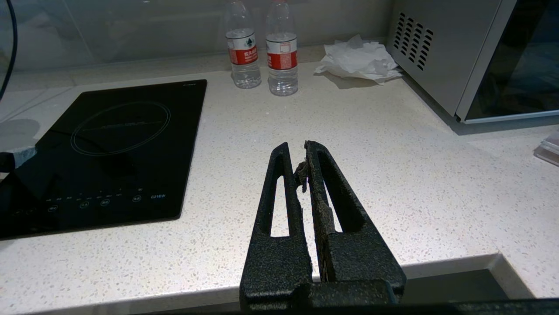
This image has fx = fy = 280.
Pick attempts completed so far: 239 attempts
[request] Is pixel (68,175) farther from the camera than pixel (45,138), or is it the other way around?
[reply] Pixel (45,138)
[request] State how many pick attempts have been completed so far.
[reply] So far, 239 pick attempts have been completed.
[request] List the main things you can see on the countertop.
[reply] There is a black induction cooktop, clear bottles with red and white labels, a crumpled white wrapper or tissue, and a grey appliance with vents.
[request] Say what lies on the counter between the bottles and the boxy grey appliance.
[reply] A crumpled white tissue or plastic wrapper lies between them.
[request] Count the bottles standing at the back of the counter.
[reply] Two bottles
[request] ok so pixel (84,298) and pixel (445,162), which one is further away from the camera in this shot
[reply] Pixel (445,162)
